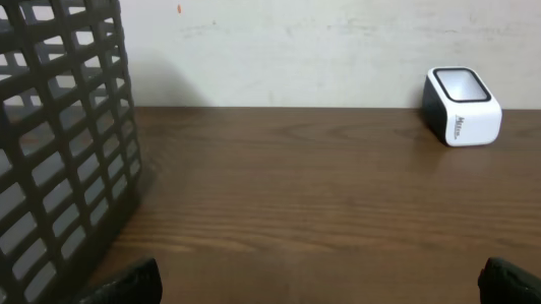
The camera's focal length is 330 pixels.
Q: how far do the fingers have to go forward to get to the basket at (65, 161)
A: 13.7cm
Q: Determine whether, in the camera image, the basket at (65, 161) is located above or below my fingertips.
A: Above
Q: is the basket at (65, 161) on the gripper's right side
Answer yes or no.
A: No
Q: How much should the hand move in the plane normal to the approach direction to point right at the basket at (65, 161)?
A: Left: 17.8cm, down: 3.1cm
